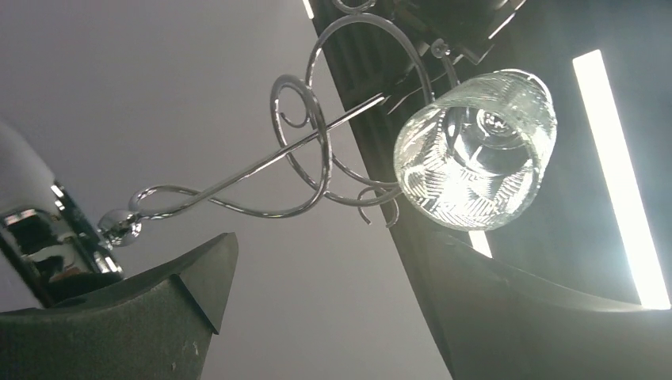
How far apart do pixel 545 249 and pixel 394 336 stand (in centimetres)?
149.4

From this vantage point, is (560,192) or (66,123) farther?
(560,192)

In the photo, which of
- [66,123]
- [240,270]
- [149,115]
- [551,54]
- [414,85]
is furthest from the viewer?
[551,54]

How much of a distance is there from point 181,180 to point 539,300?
67.3 cm

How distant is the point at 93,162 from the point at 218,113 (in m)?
0.244

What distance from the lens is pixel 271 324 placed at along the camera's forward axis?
718 mm

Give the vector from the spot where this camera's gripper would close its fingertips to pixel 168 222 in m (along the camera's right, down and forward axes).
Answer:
(-0.301, 0.035, 0.478)

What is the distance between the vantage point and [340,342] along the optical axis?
0.812 meters

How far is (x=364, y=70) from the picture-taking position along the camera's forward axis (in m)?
2.331

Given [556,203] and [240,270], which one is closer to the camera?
[240,270]

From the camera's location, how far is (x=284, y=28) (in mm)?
844

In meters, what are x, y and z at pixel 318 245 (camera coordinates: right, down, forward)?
(-0.042, 0.122, 0.816)

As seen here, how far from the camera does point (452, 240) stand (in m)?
0.122

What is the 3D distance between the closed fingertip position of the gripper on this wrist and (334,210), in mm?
710

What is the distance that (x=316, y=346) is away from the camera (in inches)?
30.44

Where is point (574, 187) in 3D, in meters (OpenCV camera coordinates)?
(1.197, -0.032, 1.714)

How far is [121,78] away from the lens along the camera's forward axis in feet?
2.010

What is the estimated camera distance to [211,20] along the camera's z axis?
73.1 centimetres

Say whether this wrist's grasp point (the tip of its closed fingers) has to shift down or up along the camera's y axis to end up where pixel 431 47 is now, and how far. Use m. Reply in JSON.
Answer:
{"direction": "up", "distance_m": 0.125}

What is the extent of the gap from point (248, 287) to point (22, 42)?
559 mm

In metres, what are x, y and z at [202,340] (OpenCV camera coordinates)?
(-0.043, 0.047, 0.108)

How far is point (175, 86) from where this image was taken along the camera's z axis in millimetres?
667

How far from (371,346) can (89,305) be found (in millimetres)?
885

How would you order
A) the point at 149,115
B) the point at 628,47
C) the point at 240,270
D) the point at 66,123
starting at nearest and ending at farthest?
the point at 66,123 < the point at 149,115 < the point at 240,270 < the point at 628,47

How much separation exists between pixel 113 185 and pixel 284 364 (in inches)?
19.02

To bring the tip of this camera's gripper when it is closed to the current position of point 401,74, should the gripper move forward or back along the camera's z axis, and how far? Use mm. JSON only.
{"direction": "forward", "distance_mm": 133}

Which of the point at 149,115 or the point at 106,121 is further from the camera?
the point at 149,115
